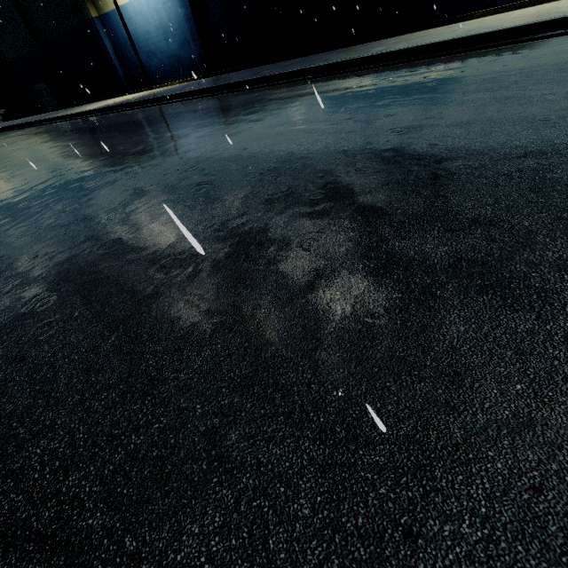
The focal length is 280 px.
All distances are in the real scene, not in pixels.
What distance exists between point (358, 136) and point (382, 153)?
80cm

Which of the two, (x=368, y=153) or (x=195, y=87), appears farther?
(x=195, y=87)

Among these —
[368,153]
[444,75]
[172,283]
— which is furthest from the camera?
[444,75]

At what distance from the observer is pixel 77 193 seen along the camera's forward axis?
4.39m

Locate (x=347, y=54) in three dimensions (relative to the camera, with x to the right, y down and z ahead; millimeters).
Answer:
(2245, -8116, 10047)

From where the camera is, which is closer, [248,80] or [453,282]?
[453,282]

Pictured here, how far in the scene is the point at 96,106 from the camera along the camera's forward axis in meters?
18.8

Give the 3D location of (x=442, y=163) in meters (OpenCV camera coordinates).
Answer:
(1.47, -1.11, 2.63)

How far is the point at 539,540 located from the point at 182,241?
2588mm

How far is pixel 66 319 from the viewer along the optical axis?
198 cm

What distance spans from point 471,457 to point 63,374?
1975mm

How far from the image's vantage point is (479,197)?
209cm

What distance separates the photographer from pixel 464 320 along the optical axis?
4.39 feet

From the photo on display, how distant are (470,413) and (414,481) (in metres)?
0.33

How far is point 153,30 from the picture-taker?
2094 centimetres

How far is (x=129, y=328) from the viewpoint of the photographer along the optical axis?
1.78 meters

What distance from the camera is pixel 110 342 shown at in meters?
1.72

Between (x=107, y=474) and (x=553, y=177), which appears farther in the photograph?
(x=553, y=177)

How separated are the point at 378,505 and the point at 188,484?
0.67m

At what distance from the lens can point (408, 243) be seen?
1854 mm

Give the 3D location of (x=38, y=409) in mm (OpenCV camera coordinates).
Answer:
(-1253, 641, 1450)

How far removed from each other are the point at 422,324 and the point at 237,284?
1.12 meters

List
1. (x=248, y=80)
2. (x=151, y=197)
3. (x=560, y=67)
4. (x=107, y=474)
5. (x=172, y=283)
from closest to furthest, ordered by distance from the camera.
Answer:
(x=107, y=474) < (x=172, y=283) < (x=151, y=197) < (x=560, y=67) < (x=248, y=80)
